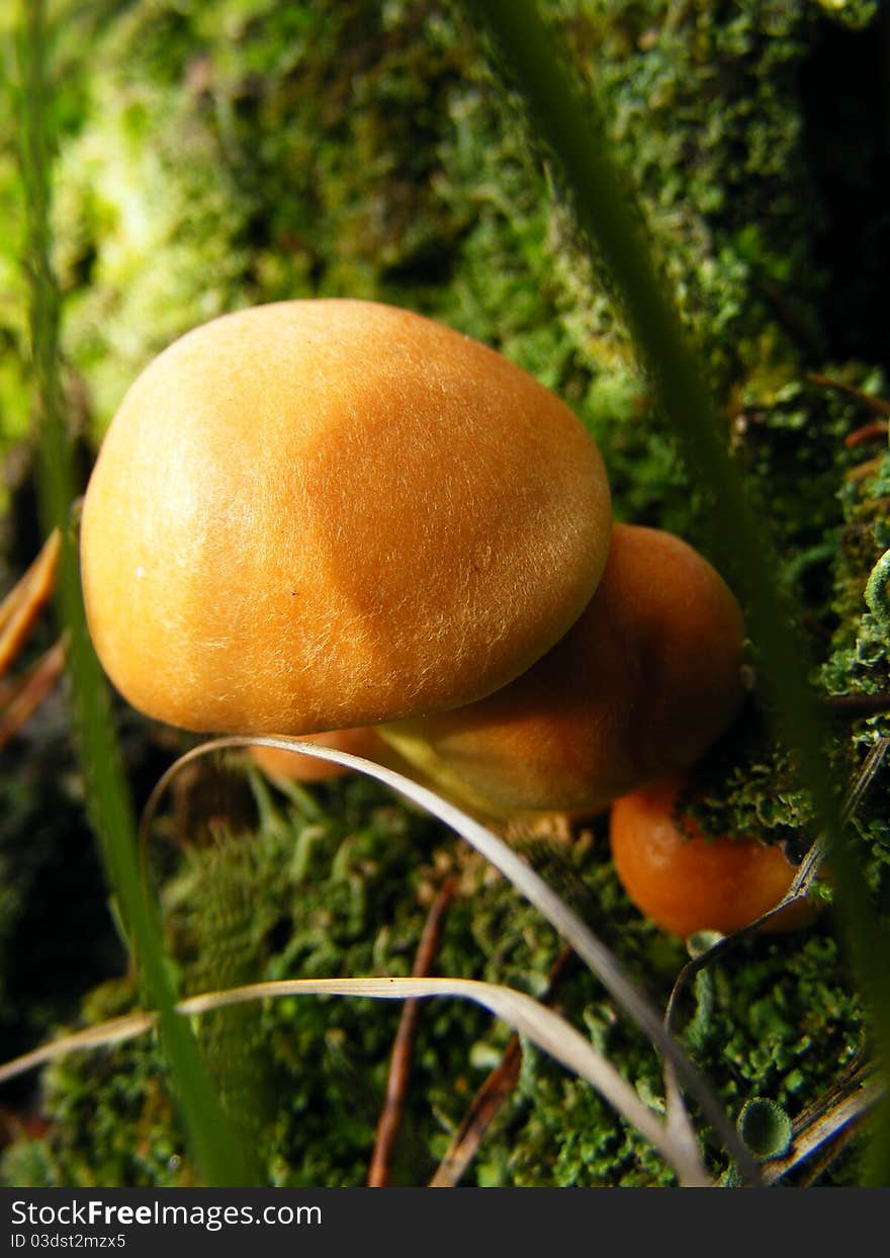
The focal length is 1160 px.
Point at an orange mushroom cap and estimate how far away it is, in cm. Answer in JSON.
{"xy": [335, 522], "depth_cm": 6.4}
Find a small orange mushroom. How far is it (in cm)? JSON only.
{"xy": [601, 691], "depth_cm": 7.7}
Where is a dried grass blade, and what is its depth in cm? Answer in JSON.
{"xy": [527, 886], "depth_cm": 5.6}
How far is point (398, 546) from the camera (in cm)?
6.5
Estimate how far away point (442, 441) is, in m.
0.07
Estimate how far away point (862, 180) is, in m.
0.11
